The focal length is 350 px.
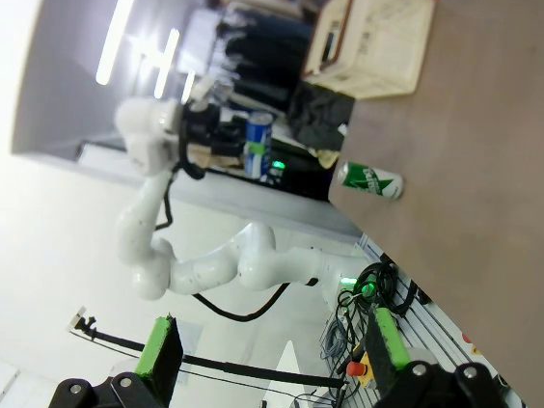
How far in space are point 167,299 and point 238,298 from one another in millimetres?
360

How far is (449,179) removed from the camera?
547 mm

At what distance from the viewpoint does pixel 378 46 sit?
673 millimetres

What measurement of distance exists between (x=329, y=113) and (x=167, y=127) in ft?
3.251

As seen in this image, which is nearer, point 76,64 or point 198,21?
point 76,64

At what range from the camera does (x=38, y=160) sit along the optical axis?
4.887 feet

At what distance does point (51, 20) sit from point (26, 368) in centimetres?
218.4

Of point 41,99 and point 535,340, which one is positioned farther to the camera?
point 41,99

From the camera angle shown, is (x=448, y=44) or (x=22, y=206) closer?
(x=448, y=44)

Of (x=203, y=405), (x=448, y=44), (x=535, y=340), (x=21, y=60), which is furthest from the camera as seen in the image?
(x=203, y=405)

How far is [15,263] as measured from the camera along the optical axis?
5.207 ft

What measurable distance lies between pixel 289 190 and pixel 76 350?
1563 mm

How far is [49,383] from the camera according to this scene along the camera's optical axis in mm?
1859

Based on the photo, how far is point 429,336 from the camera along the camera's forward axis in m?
0.671

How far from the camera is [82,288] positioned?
1.637m

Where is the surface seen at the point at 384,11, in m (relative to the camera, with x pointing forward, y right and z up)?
(0.652, 0.243, 0.413)

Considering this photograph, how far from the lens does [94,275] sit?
5.328 feet

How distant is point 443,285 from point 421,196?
191 millimetres

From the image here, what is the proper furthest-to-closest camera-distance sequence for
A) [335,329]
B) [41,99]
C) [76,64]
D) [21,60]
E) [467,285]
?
[76,64], [41,99], [21,60], [335,329], [467,285]

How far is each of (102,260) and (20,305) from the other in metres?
0.714

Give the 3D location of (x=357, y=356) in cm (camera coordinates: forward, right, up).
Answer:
(84.8, 22.6, -39.8)

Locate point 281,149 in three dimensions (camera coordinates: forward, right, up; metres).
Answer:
(1.625, 0.043, 0.255)

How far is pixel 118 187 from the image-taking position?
5.013 feet
